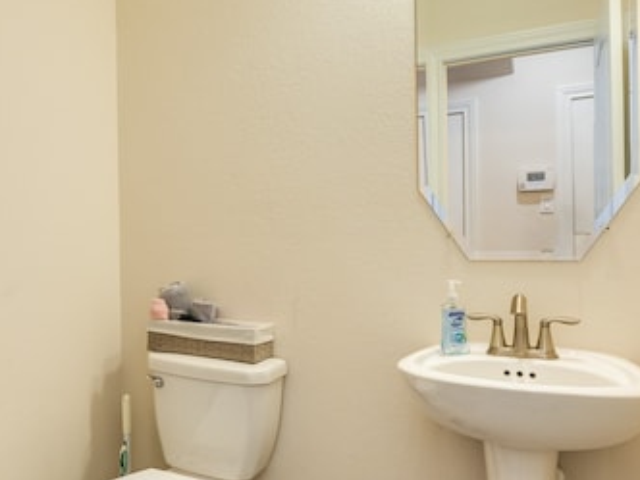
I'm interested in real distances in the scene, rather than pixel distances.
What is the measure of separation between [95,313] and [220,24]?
1063 mm

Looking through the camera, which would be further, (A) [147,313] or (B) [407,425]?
(A) [147,313]

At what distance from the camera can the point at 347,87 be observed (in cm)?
172

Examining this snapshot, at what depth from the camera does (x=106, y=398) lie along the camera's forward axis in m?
1.92

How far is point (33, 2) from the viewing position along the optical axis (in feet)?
5.37

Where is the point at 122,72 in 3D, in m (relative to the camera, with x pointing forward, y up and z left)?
(1.99, 0.61, 0.72)

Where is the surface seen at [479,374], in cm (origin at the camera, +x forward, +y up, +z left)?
(147, -33, -37)

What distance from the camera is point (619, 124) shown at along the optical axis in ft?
4.94

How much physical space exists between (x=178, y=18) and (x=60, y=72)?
0.45 m

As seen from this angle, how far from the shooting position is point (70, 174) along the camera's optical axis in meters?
1.77

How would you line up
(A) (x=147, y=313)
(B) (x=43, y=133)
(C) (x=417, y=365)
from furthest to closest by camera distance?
(A) (x=147, y=313)
(B) (x=43, y=133)
(C) (x=417, y=365)

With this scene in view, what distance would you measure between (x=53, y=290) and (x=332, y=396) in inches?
36.4

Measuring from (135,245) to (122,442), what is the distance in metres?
0.71

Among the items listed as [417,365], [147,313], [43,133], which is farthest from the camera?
[147,313]

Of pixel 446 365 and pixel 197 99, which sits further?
pixel 197 99

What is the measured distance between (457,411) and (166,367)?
0.88 metres

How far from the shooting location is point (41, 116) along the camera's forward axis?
165 centimetres

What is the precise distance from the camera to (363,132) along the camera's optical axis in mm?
1702

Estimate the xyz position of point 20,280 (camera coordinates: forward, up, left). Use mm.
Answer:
(1571, -120, 890)

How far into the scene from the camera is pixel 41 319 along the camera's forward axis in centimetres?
164

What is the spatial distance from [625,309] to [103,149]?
1607 mm

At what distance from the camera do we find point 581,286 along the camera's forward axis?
152cm

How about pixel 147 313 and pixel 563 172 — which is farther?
pixel 147 313
